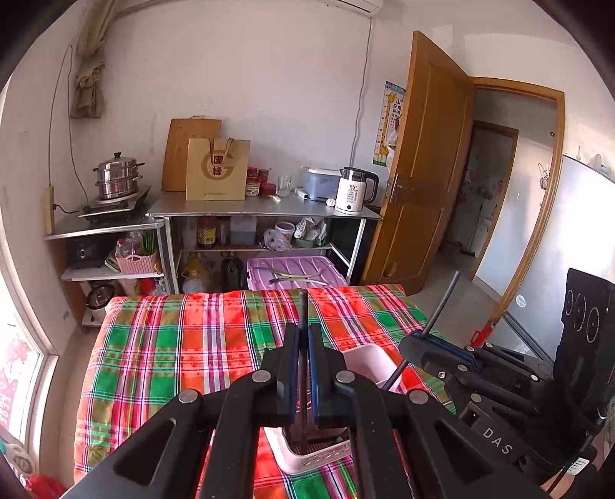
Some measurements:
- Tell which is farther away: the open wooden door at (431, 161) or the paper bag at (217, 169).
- the open wooden door
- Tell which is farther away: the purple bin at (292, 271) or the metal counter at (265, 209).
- the purple bin
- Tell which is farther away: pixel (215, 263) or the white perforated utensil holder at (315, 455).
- pixel (215, 263)
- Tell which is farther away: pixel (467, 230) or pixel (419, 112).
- pixel (467, 230)
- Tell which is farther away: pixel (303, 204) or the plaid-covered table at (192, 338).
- pixel (303, 204)
